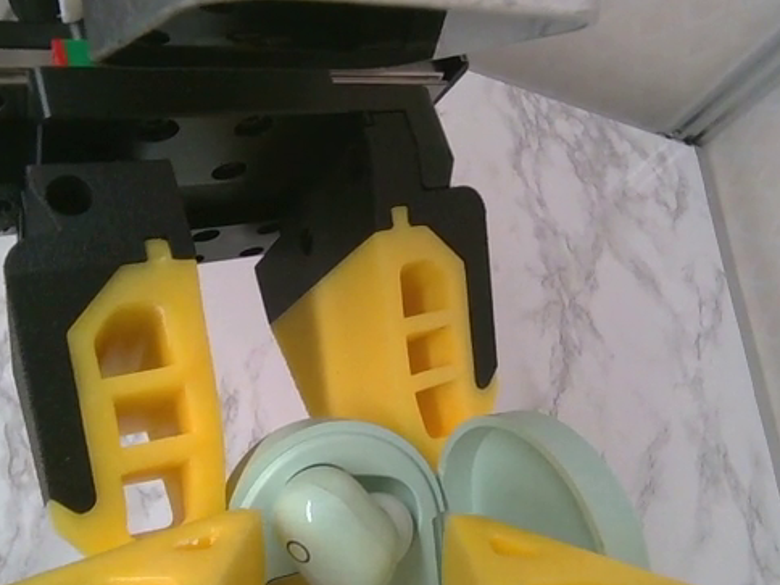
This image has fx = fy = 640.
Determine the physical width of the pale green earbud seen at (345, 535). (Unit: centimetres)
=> 2.0
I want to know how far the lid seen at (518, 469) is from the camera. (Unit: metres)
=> 0.100
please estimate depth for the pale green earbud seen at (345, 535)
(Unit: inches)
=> 3.6
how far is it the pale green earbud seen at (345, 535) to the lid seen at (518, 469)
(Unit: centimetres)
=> 2.9
